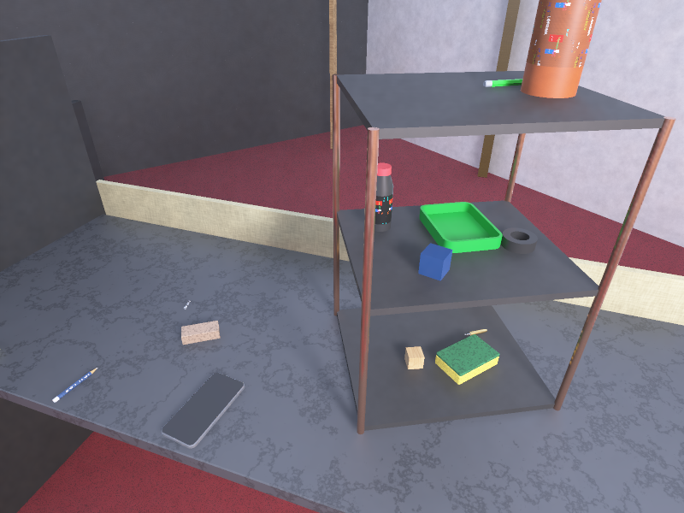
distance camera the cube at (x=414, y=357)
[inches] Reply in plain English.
Approximately 34.2 in.

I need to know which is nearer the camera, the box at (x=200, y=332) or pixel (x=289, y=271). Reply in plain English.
the box at (x=200, y=332)

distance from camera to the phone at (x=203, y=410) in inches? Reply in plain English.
Close to 31.5 in.

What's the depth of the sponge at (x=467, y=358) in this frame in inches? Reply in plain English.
Looks like 34.2 in.

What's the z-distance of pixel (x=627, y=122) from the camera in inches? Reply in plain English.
Approximately 21.1 in.

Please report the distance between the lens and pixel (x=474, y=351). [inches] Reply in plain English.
Roughly 34.8 in from the viewpoint.

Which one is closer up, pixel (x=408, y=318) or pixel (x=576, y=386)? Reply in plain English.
Pixel (x=576, y=386) is closest.

